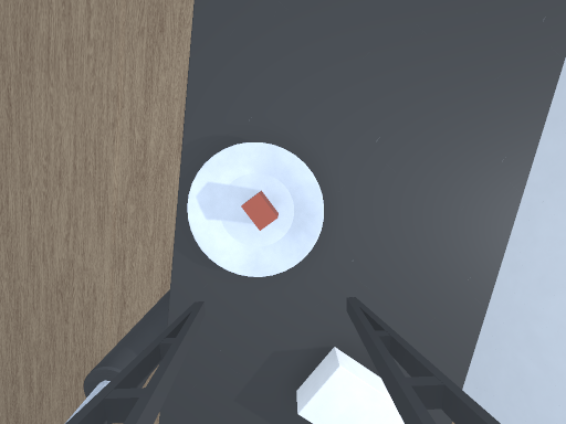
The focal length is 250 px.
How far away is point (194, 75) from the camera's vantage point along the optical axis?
36.8 centimetres

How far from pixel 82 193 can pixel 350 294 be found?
143.7 centimetres

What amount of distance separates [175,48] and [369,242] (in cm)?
127.6

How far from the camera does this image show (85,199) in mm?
1289

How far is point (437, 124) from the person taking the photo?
377 millimetres

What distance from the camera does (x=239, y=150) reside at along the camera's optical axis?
36.8cm

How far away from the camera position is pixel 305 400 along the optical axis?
41.5 centimetres

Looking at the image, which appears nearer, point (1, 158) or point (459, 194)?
point (459, 194)

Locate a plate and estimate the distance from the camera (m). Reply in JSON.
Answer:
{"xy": [234, 228], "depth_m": 0.401}

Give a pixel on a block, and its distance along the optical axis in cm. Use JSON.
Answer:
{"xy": [260, 210], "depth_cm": 35.6}

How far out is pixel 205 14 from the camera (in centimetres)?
35.5

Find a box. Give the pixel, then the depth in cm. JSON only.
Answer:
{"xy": [345, 394], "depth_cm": 40.3}

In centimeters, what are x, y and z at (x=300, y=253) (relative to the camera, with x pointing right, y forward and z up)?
(2.6, 39.3, -6.4)

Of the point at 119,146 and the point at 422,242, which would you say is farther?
the point at 119,146

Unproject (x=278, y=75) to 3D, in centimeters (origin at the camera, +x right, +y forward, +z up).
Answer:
(-0.7, 36.7, 19.7)

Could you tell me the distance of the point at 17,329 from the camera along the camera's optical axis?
141.4 centimetres

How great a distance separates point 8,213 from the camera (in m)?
1.304

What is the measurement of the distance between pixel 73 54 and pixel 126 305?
126.1 centimetres

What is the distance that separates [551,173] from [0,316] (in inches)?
97.60
